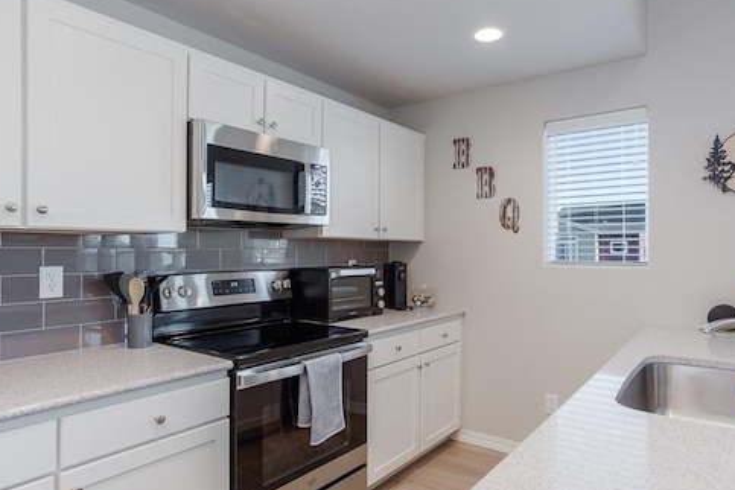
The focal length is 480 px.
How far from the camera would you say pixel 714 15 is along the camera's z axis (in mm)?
2174

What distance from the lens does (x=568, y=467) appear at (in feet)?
2.71

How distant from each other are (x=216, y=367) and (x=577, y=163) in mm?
2194

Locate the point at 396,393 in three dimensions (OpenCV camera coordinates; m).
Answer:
(0.16, 0.79, 2.54)

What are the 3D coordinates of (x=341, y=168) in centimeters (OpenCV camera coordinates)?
(-13, -42, 268)

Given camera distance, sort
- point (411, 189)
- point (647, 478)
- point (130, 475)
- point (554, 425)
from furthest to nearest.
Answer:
point (411, 189) → point (130, 475) → point (554, 425) → point (647, 478)

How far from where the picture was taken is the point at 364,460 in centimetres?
227

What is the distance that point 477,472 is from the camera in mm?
2694

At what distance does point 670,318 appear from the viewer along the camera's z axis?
2.30 meters

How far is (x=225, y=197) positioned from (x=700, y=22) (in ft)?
7.86

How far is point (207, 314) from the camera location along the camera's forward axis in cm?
233

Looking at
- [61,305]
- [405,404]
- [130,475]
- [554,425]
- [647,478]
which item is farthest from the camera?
[405,404]

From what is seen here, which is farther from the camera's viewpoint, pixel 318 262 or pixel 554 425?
pixel 318 262

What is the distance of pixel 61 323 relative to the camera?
193 centimetres

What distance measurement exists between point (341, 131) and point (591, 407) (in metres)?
1.98

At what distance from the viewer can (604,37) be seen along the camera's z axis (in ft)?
7.26

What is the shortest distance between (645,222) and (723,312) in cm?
59

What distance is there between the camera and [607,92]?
2.52m

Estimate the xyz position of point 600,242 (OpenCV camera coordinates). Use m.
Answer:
(1.33, -0.01, 2.60)

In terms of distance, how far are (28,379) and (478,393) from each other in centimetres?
235

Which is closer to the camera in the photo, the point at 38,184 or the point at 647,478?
the point at 647,478

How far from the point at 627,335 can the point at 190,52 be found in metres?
2.48

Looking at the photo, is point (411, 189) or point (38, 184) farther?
point (411, 189)
